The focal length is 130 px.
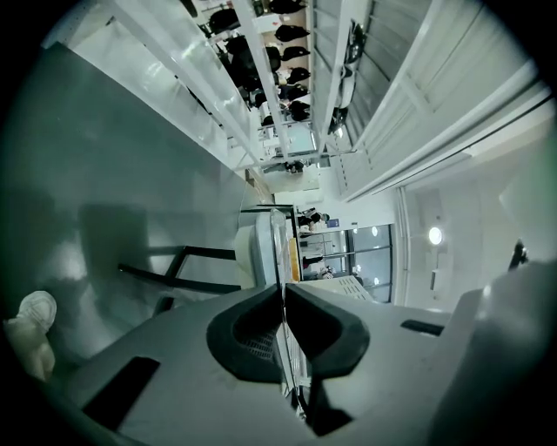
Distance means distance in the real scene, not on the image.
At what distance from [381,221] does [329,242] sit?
7.034 ft

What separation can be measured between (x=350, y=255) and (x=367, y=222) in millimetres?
1349

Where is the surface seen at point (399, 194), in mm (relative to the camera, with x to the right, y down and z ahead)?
(4321, -983, 3787)

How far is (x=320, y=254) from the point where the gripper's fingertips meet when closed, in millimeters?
4490

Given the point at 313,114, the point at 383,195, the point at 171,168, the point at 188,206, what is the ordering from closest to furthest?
1. the point at 171,168
2. the point at 188,206
3. the point at 313,114
4. the point at 383,195

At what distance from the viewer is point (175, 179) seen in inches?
29.34

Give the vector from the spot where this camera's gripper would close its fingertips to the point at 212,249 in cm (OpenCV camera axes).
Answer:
(-41.1, 11.1, 60.6)

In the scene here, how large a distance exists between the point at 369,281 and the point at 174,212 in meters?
5.881

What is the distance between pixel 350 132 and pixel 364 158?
1947 mm

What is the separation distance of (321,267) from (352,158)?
3.610 meters

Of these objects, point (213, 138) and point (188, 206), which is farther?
point (213, 138)

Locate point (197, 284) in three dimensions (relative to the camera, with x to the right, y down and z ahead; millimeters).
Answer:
(-238, 178, 315)

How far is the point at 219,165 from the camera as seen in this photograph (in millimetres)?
1343

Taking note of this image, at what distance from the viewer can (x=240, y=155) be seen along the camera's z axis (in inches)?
84.49

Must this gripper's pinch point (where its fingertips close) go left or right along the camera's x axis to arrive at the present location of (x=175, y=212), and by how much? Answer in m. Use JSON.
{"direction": "left", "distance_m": 0.712}

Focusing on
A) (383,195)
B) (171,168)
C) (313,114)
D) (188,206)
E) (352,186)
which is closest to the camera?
(171,168)

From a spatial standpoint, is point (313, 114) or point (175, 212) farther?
point (313, 114)

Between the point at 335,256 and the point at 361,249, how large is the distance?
1.045 metres

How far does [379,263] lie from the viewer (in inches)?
166.15

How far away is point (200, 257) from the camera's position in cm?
86.3

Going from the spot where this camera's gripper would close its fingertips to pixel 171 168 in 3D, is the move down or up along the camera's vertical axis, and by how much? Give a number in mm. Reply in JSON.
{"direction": "up", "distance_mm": 414}

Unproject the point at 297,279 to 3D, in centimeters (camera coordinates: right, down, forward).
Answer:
(5.0, 17.9, 38.9)

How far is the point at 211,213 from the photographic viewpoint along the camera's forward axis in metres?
1.121

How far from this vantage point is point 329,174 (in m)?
4.419

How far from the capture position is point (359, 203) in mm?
4272

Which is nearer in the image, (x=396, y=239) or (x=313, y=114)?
(x=313, y=114)

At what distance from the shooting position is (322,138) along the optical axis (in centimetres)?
115.7
